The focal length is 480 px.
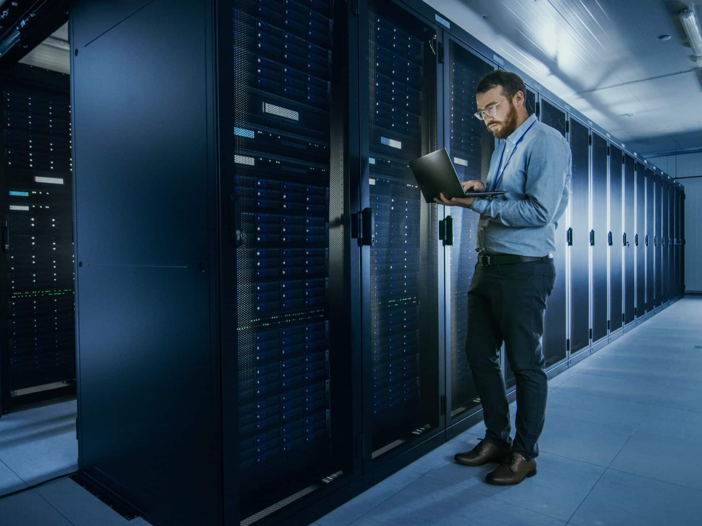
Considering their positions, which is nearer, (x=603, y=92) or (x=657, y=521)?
(x=657, y=521)

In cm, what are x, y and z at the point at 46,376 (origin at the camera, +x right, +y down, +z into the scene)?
(-201, 74, 302)

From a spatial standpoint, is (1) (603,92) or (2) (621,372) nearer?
(2) (621,372)

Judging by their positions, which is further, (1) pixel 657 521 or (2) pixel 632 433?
(2) pixel 632 433

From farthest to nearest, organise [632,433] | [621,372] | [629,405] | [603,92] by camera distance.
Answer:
[603,92]
[621,372]
[629,405]
[632,433]

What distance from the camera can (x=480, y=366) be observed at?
2.09 meters

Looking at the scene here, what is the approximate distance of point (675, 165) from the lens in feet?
35.9

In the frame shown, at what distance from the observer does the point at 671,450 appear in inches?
91.4

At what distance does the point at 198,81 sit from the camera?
137 centimetres

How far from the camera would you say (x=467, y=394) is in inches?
105

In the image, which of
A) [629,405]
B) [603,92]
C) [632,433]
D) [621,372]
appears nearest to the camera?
[632,433]

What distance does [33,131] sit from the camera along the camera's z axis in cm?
291

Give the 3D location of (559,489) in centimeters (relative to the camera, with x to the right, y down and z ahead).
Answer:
(81, 88, 190)

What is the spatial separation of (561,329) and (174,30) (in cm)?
340

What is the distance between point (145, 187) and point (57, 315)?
6.66ft

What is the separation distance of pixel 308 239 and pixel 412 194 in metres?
0.74

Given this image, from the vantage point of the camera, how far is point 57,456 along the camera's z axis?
7.16 ft

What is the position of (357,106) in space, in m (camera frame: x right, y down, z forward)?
(0.02, -0.60, 1.84)

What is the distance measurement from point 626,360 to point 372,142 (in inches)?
140

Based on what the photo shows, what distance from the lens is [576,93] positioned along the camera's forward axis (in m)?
6.34

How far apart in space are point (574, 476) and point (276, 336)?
1387 millimetres

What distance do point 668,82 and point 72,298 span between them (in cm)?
686

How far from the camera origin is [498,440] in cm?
213
